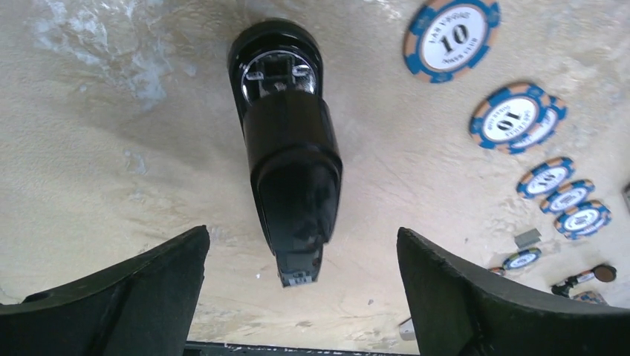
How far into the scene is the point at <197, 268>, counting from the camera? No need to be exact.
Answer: 13 centimetres
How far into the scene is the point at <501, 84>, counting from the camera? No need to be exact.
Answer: 16 centimetres
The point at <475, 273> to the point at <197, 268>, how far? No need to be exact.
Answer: 10 centimetres
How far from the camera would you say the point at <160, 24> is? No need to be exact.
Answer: 11 centimetres
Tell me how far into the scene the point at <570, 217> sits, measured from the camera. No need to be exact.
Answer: 28 centimetres
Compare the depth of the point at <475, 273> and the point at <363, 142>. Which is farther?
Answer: The point at <363, 142>
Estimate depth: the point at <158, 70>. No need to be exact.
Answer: 12 centimetres
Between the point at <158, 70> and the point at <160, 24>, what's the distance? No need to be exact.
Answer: 2 centimetres
